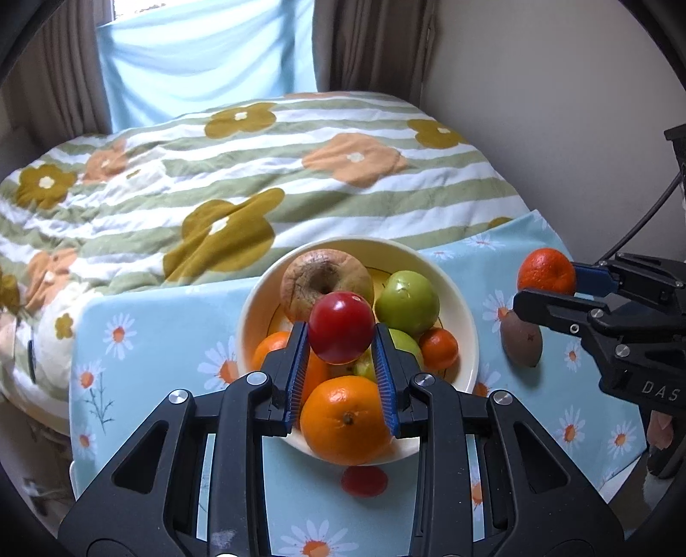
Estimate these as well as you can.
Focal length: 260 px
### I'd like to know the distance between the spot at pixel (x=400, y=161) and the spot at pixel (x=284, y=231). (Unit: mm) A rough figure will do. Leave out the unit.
402

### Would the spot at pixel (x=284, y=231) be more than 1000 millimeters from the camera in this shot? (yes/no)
No.

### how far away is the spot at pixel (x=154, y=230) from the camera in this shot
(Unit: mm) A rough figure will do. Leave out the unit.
518

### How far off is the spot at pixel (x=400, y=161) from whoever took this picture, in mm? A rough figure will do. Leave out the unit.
702

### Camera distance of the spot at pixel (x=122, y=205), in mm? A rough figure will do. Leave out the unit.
554

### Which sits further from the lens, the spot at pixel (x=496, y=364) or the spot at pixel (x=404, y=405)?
spot at pixel (x=496, y=364)

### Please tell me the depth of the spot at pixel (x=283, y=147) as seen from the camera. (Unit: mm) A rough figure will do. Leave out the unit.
715

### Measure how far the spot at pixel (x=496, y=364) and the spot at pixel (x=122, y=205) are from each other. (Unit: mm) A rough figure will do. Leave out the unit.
899

